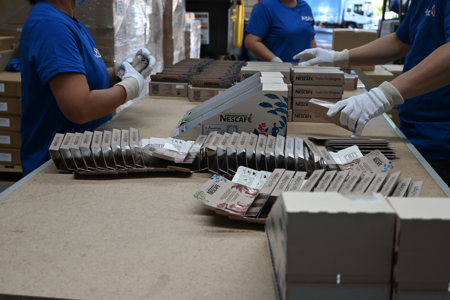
Question: How long would a straight line from the stack of cardboard boxes at (x=315, y=90) to the brown cardboard carton at (x=317, y=77) be, in metres? Leave out the unit.
Answer: 0.05

Question: Identify the one closer to the camera: the white cotton glove at (x=366, y=106) or the stack of cardboard boxes at (x=315, y=90).
Answer: white cotton glove

Question: Who is nearer to the camera, the spot at pixel (x=207, y=92) or the spot at pixel (x=49, y=64)?
Answer: spot at pixel (x=49, y=64)

Question: the brown cardboard carton at (x=317, y=77) further than 1 m from cam
Reply YES or NO.
Answer: YES.

Question: If you stretched a string from the spot at pixel (x=49, y=64) straight to the white cotton glove at (x=366, y=106), how long would it be, in metres? Leave out the unit.
Answer: 0.94

Question: What distance is there between the spot at pixel (x=33, y=158) and the spot at pixel (x=447, y=115), in metres? Leave out the unit.
Answer: 1.32

Question: Give me the range from the camera to the spot at pixel (x=33, y=158). In metres, please. Leave out the unit.
Answer: 1.77

Question: What is the distance between the camera and the spot at pixel (x=447, y=115), in metres? Leave out the unit.
Answer: 1.80

